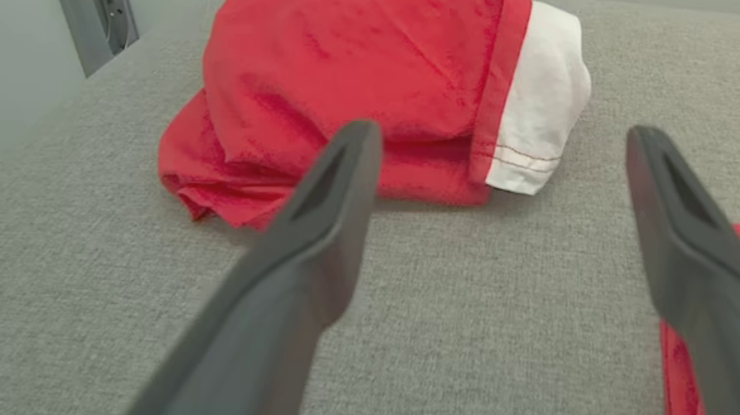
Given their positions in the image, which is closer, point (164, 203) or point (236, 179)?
point (236, 179)

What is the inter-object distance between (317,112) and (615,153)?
0.146m

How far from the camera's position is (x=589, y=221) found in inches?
10.17

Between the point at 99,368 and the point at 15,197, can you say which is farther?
the point at 15,197

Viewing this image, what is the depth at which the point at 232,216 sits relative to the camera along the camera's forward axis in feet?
0.858

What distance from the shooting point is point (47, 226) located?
0.964 feet

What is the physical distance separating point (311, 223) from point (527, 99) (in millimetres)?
183

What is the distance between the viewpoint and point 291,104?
0.258m

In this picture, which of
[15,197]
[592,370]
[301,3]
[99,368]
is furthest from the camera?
[15,197]

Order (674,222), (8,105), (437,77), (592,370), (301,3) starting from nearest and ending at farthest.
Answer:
(674,222) < (592,370) < (437,77) < (301,3) < (8,105)

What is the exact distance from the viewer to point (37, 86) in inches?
31.69

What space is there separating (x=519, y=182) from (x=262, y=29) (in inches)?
5.39

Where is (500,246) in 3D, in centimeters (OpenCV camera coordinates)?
(5.4, 1.6, 25.4)

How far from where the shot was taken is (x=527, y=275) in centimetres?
24.3

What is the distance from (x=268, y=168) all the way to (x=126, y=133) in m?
0.114

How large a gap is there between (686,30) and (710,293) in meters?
0.392

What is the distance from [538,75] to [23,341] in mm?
215

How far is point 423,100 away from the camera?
0.256 meters

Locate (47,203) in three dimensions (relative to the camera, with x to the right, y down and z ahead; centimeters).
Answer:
(-14.3, -0.3, 30.5)

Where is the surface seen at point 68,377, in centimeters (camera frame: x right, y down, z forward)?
(-10.0, 5.6, 23.6)

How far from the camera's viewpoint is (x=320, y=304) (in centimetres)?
8.4

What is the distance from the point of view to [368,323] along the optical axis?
236mm

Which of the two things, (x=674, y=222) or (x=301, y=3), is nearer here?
(x=674, y=222)
